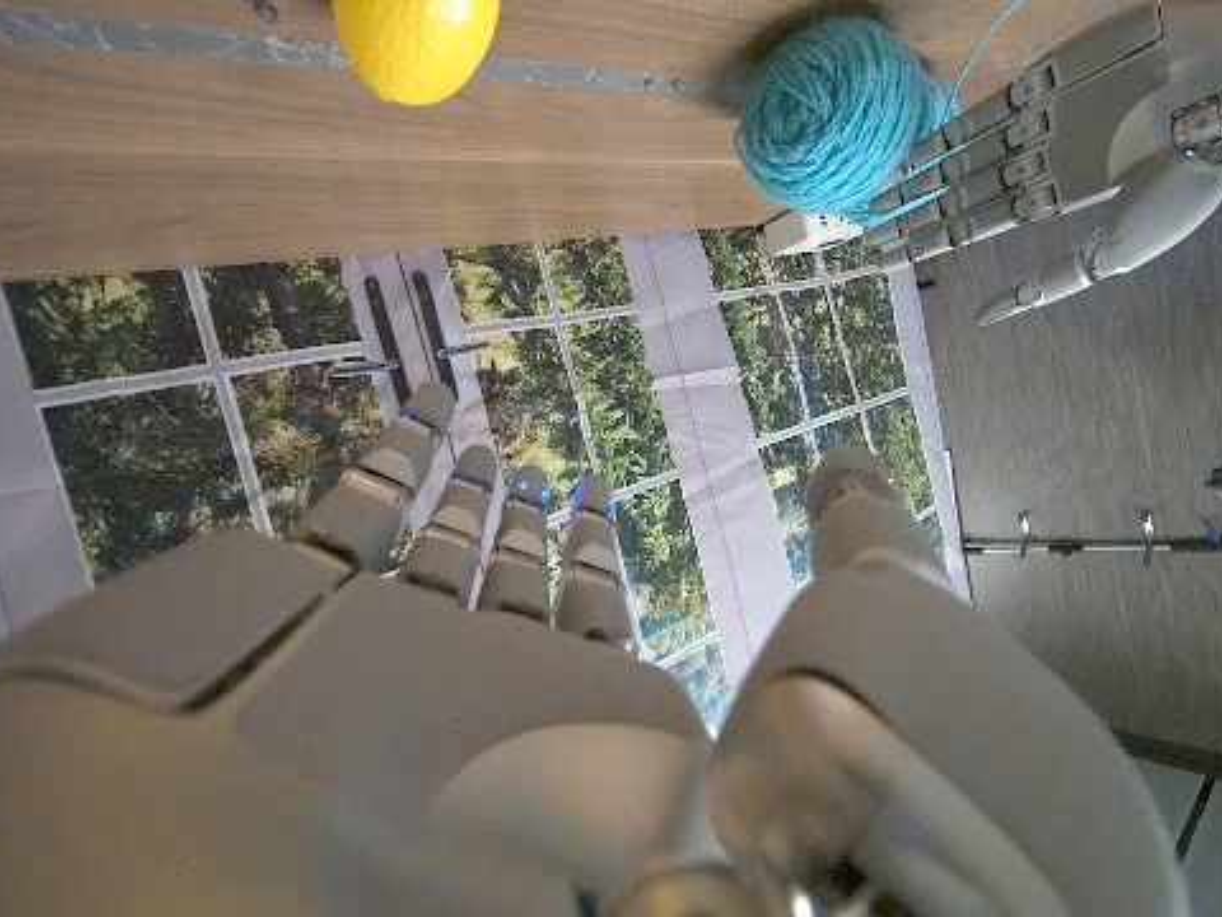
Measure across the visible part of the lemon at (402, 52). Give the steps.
True size ≈ 5.5 cm
Edges: (344, 52), (484, 52)
Size in pixels = 484 - 344 = 140 px
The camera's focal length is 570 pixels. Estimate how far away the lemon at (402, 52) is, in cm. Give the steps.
Depth = focal length · true size / size in pixels = 570 · 5.5 / 140 = 22.4 cm
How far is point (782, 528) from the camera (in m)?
0.81
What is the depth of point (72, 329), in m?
0.43
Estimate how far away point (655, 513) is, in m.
0.69
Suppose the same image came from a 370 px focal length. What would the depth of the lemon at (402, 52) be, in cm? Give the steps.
Depth = focal length · true size / size in pixels = 370 · 5.5 / 140 = 14.5 cm
